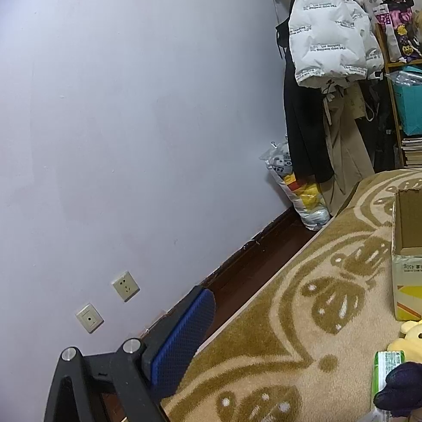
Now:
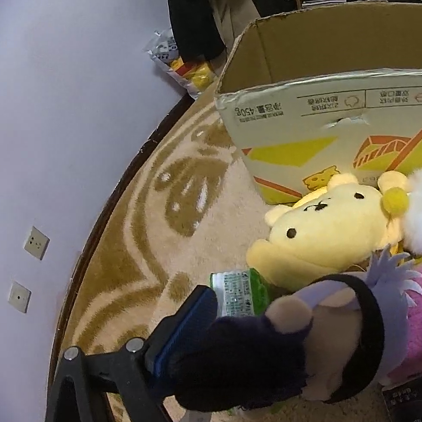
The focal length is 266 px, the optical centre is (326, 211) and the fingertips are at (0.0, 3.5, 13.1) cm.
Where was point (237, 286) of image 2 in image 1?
[392, 359]
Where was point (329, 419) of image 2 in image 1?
out of view
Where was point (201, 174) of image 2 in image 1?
[341, 291]
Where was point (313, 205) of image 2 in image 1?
out of view
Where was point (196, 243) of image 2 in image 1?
[343, 337]
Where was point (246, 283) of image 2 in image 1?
[398, 357]
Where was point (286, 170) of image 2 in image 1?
[418, 300]
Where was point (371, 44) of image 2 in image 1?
out of view
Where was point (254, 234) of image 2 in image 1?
[387, 337]
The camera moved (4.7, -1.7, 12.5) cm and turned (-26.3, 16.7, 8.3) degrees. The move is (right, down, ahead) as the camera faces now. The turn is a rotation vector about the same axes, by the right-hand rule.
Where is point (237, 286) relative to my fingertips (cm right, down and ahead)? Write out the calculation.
Same point in image 1: (392, 359)
Lens distortion: too large to triangulate
Depth ≈ 12.1 cm
Right of the camera ≈ -4.4 cm
Down from the camera ≈ 3.6 cm
Offset = (right, down, depth) - fingertips = (-4.4, 3.6, 12.1) - (0.0, 3.5, 13.1) = (-4.4, 0.1, -1.0) cm
Between the fingers? maybe
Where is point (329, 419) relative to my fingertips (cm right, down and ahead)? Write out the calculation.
Same point in image 1: out of view, so can't triangulate
Depth ≈ 12.3 cm
Right of the camera ≈ 0.2 cm
Down from the camera ≈ 12.4 cm
Offset = (right, down, depth) - fingertips = (0.2, 12.4, 12.3) - (0.0, 3.5, 13.1) = (0.2, 8.9, -0.8) cm
Between the fingers? no
